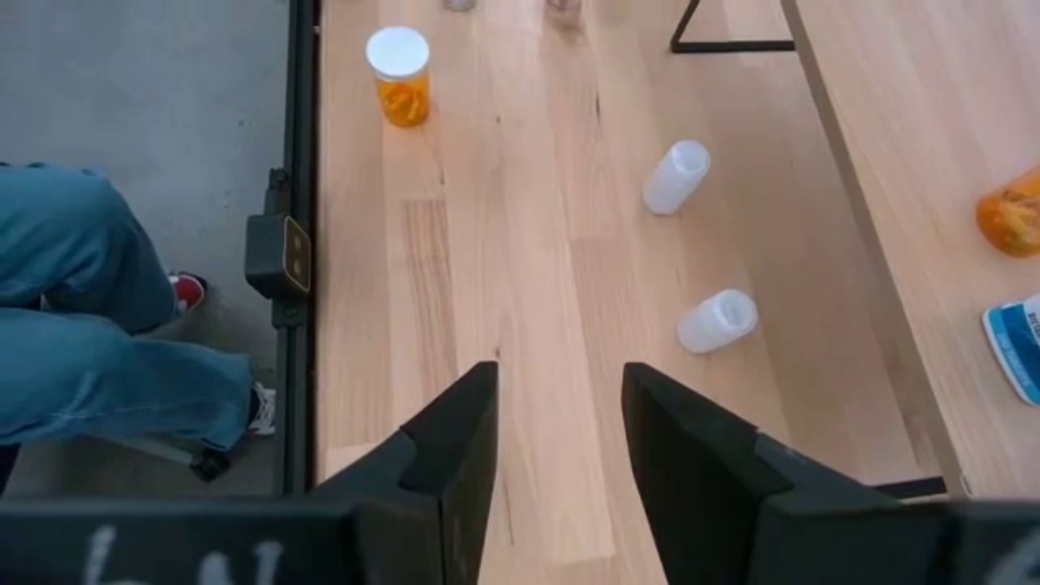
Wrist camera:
A tray lid slides in from the camera's right side. Which is hidden last: the white cap at [395, 49] or the small bottle at [684, 164]? -> the white cap
Supposing the image were spun a quarter turn twice, would the white cap at [395, 49] lie to the left or right of the small bottle at [684, 164]? -> right
